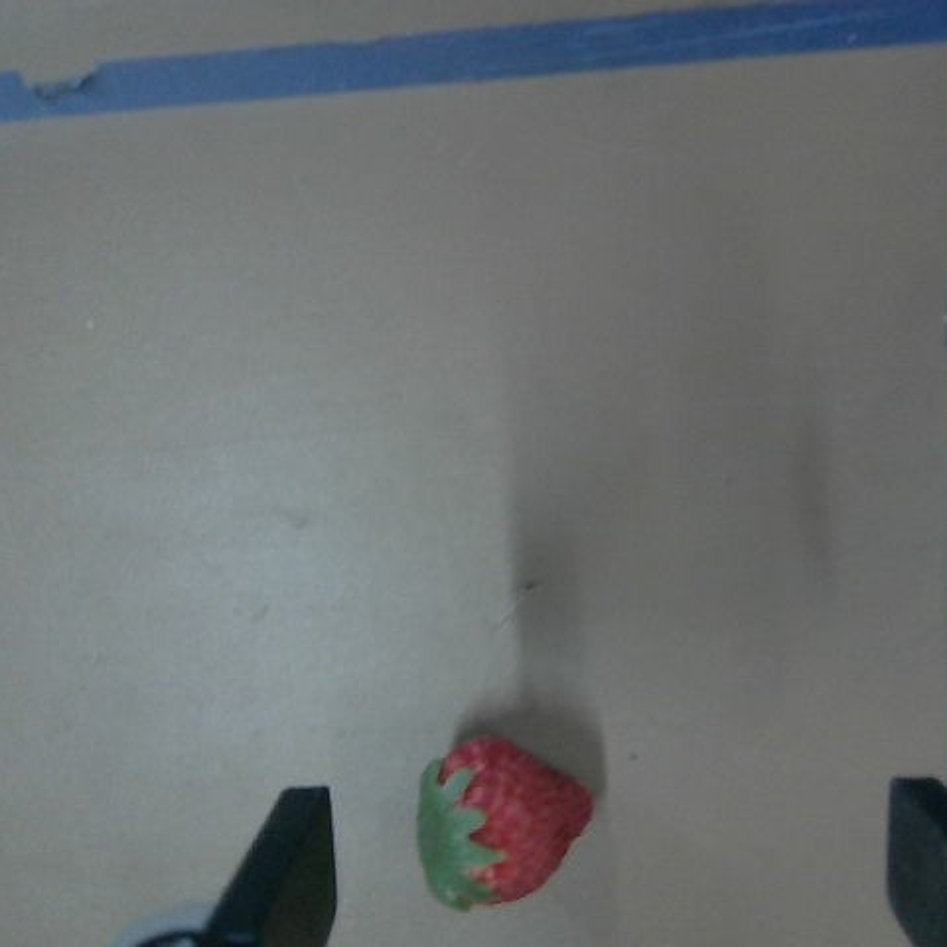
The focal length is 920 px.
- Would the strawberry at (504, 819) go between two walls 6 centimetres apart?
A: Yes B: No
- A
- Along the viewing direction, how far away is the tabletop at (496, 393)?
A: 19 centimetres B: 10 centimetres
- A
